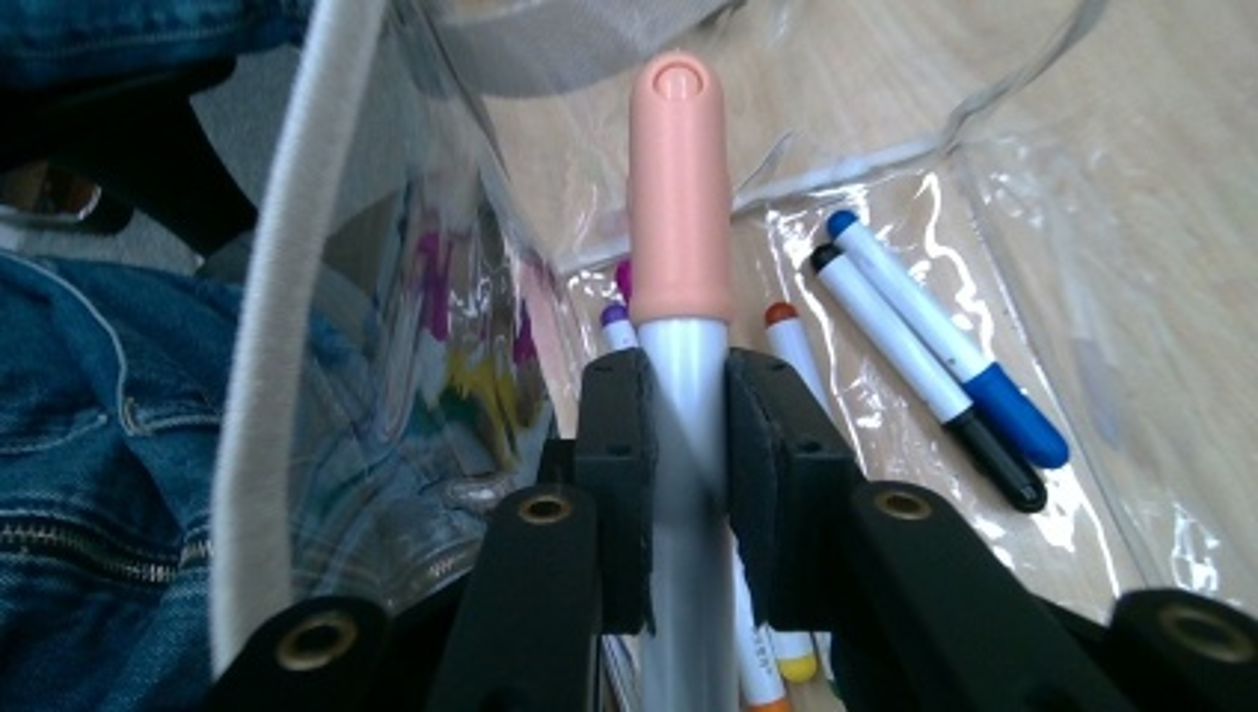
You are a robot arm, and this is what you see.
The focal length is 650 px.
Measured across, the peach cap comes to 18 millimeters.
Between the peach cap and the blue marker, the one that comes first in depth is the peach cap.
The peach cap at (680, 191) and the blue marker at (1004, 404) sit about 205 millimeters from each other.
